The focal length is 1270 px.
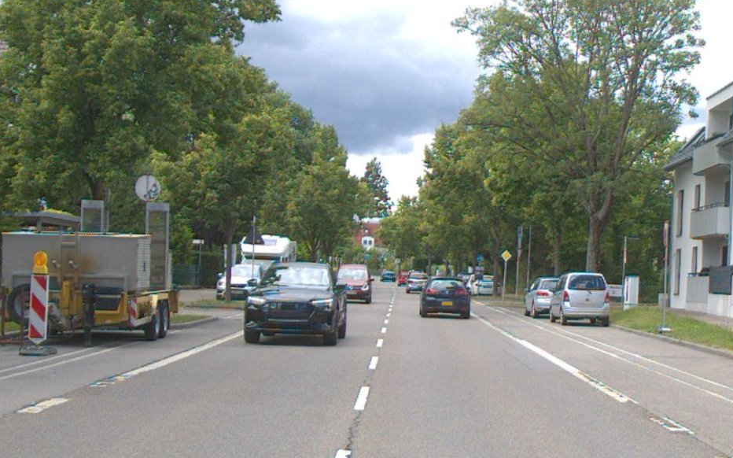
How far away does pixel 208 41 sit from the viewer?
1360 inches

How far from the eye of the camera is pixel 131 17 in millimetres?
32905

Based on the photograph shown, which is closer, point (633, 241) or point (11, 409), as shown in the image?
point (11, 409)

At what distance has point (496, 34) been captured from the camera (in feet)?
170

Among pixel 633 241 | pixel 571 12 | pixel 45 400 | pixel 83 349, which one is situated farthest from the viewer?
pixel 633 241

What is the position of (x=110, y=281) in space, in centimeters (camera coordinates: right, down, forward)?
(-481, 95, 2432)

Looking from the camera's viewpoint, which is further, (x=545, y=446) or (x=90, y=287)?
(x=90, y=287)

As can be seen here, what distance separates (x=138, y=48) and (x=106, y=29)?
4.98 ft

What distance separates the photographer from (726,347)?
2726 cm

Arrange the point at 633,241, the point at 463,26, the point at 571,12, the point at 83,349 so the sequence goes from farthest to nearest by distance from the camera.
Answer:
1. the point at 633,241
2. the point at 463,26
3. the point at 571,12
4. the point at 83,349

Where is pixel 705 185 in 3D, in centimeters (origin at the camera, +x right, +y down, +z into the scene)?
(1574, -195, 5807)

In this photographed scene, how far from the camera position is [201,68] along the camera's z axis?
3223 centimetres

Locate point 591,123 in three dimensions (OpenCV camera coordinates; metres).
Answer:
(11.11, -4.99, 62.40)

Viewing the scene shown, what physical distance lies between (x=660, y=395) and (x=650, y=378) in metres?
2.83

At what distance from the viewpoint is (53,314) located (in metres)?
22.8

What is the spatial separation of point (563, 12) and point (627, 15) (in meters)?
2.68

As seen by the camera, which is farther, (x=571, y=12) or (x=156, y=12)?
(x=571, y=12)

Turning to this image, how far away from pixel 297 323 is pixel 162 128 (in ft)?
26.0

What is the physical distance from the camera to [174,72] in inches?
1290

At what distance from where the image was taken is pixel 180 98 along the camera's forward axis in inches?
1269

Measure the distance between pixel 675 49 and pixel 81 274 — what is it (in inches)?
1368

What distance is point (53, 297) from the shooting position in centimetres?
2426

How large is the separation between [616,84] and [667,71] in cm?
543
